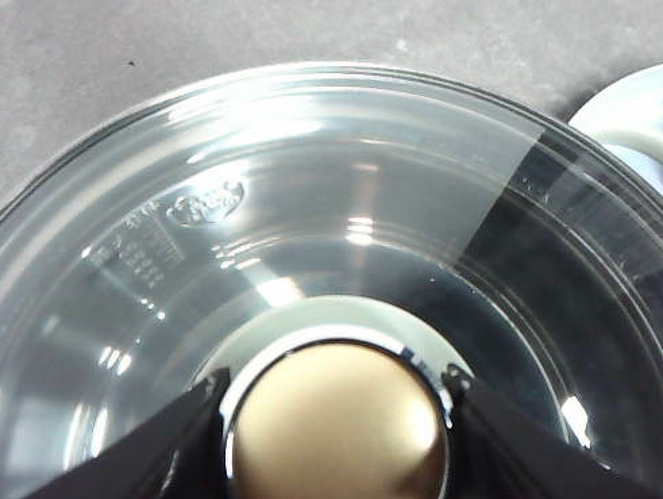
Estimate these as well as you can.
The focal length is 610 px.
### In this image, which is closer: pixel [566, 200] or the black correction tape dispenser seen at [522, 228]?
Not in the image

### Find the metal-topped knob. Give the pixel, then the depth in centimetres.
[339, 455], 10 centimeters

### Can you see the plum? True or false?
False

